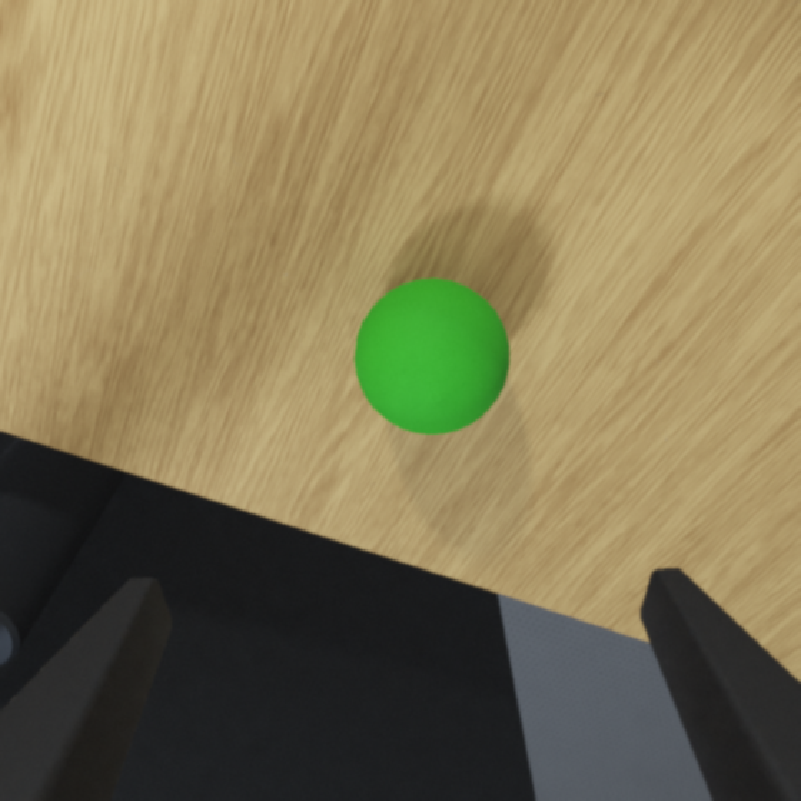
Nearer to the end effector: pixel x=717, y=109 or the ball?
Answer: the ball
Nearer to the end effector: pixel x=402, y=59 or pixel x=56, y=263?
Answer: pixel x=402, y=59
